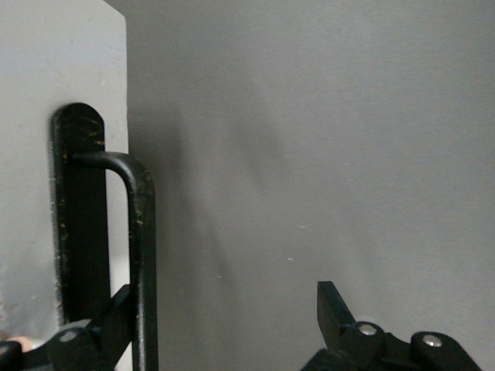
Is the separation between the black handle at pixel 139,255 and the tool tip below 3 cm? Return a boolean. False
